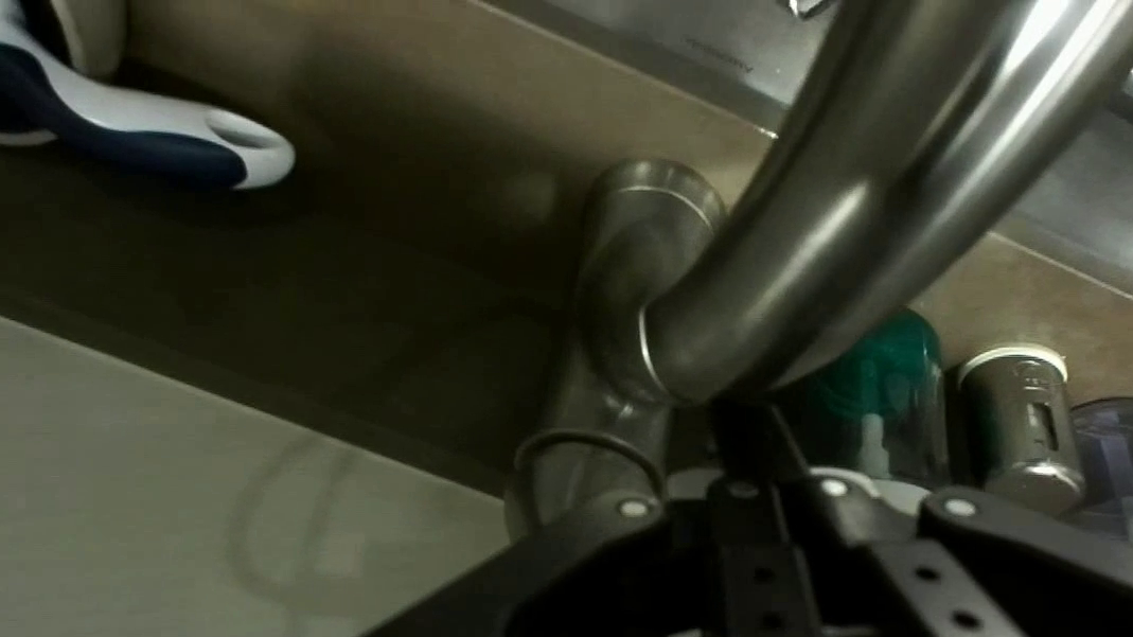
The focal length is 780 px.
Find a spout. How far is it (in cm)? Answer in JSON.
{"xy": [835, 233], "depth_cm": 11.2}
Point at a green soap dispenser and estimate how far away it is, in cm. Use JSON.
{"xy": [893, 372], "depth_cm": 34.8}
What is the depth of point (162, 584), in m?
0.291
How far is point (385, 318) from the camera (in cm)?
36.4
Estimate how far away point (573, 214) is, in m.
0.351
